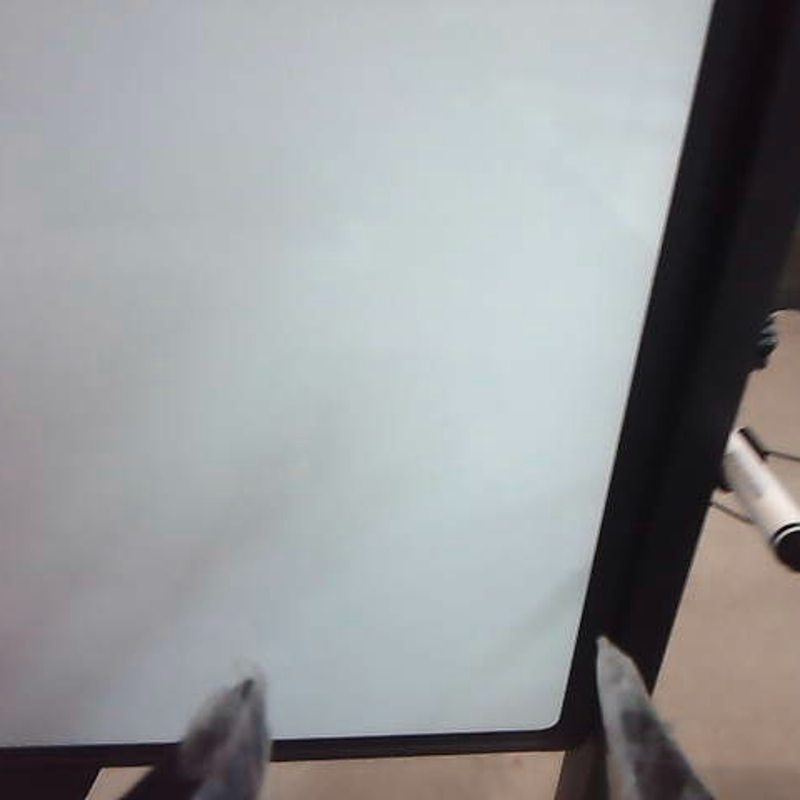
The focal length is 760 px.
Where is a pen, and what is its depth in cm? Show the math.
Pixel: (770, 500)
Edge pixels: (747, 519), (787, 492)
Size in the image = √((787 - 747)² + (519 - 492)²) = 48 px
Real size ≈ 1.6 cm
Depth = focal length · real size / size in the image = 760 · 1.6 / 48 = 25.3 cm
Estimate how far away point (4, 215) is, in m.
0.215
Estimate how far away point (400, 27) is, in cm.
20.4
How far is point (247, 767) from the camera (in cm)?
9.4
